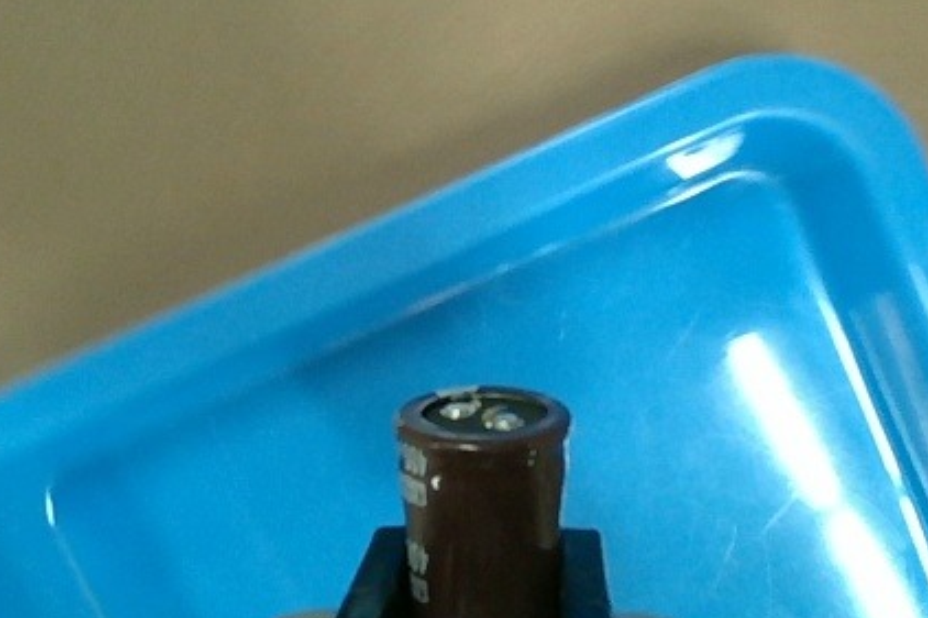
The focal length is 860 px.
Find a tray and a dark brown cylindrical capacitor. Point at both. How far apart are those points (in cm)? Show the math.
Tray: at (724, 267), depth ≈ 22.1 cm
Dark brown cylindrical capacitor: at (480, 447), depth ≈ 13.0 cm
Gap across the image ≈ 6.4 cm
Depth gap = 22.1 − 13.0 = 9.1 cm
Total distance = √(gap across the image² + depth gap²) = √(6.4² + 9.1²) = 11.1 cm
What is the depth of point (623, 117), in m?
0.19
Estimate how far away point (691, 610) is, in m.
0.23
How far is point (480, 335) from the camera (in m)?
0.22
